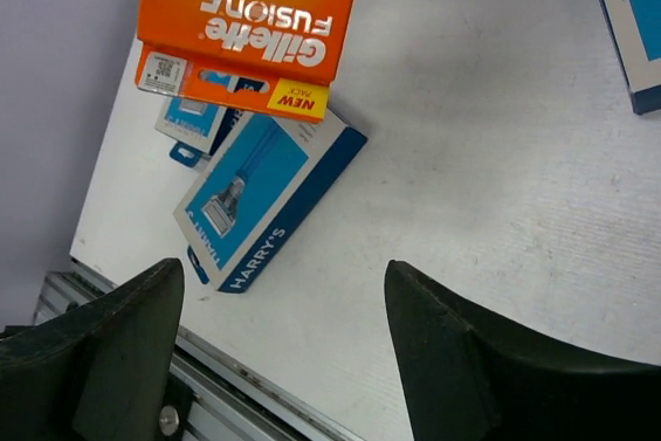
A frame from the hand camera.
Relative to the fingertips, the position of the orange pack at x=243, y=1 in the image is higher.
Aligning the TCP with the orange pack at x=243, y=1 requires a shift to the left.
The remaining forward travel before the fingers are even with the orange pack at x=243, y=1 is 13.0 cm.
